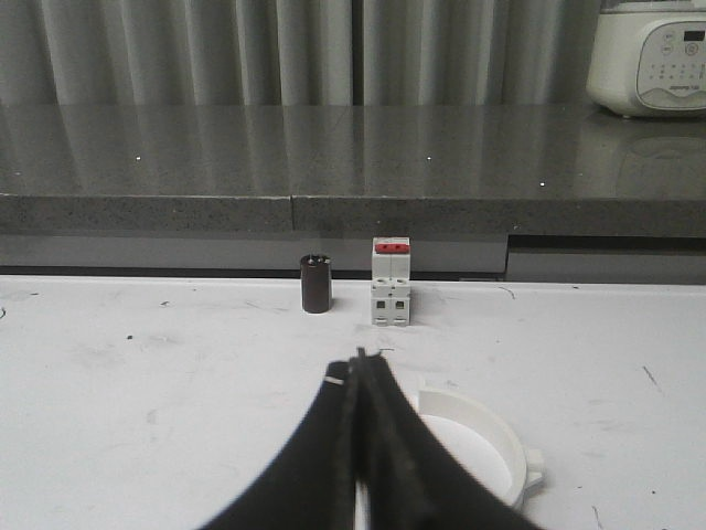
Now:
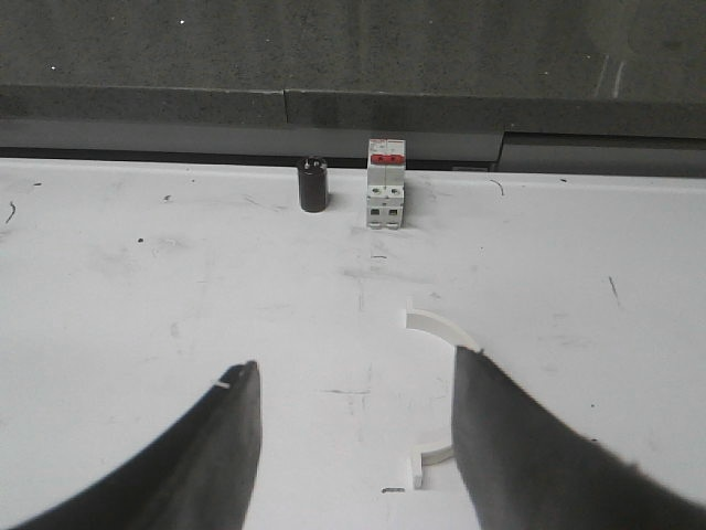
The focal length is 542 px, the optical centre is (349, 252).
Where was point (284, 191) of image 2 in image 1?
[286, 297]
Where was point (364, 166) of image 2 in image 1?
[369, 273]
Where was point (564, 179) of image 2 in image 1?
[575, 286]
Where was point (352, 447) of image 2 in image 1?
out of view
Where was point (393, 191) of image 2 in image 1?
[399, 281]
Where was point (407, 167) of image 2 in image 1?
[413, 277]
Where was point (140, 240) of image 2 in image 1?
[129, 337]
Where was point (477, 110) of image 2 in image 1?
[478, 212]
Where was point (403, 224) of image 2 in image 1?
[411, 321]
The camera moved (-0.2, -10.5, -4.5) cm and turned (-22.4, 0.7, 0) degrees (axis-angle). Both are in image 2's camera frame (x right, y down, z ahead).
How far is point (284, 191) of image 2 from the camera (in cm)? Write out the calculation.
In image 1: (286, 297)
Lens distortion: small
With the camera's turn undone = (286, 297) rotated by (22.4, -0.7, 0) degrees = (276, 79)
Disparity in y = 79 − 191 = -112 px
Pixels from centre = 79 − 252 = -173 px
Depth = (focal length × move down − pixels from centre × move ahead) / disparity = (542 × (-10.5) − (-173) × (-4.5)) / (-112) = (-5691 − 778.5) / (-112) = -6469.5 / (-112) = 57.8 cm
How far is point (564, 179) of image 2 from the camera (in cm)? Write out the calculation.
In image 1: (575, 286)
Lens distortion: small
With the camera's turn undone = (575, 286) rotated by (22.4, -0.7, 0) degrees = (579, 68)
Disparity in y = 68 − 179 = -111 px
Pixels from centre = 68 − 252 = -184 px
Depth = (focal length × move down − pixels from centre × move ahead) / disparity = (542 × (-10.5) − (-184) × (-4.5)) / (-111) = (-5691 − 828) / (-111) = -6519 / (-111) = 58.7 cm
